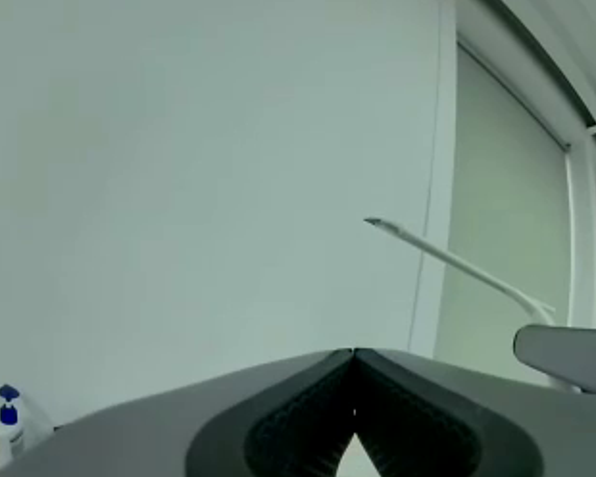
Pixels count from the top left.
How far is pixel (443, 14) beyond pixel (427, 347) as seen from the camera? Around 6.3 in, I think.
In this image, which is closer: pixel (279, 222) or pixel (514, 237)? Pixel (279, 222) is closer.
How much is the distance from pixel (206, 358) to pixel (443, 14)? Roughly 52.6 in.
